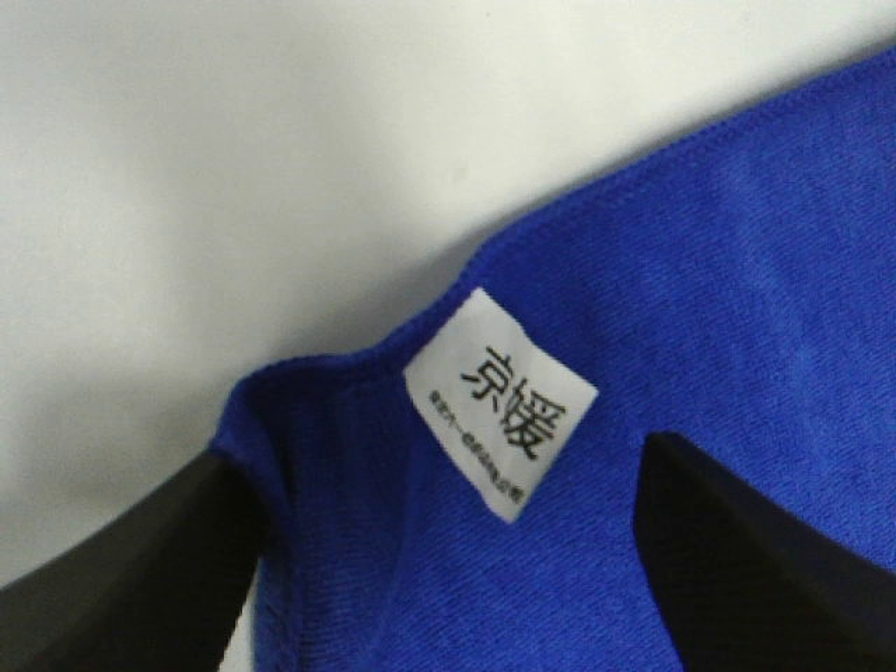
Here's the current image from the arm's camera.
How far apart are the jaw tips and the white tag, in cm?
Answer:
1.9
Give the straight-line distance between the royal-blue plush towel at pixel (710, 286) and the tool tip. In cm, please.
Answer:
6.8
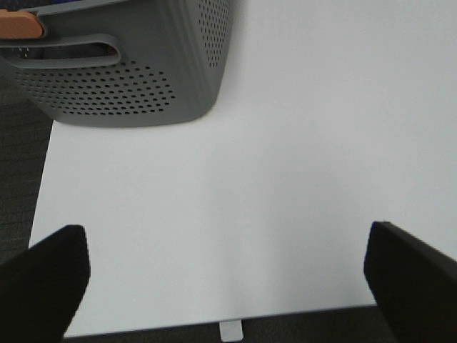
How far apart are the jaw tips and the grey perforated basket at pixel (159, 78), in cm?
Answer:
27.5
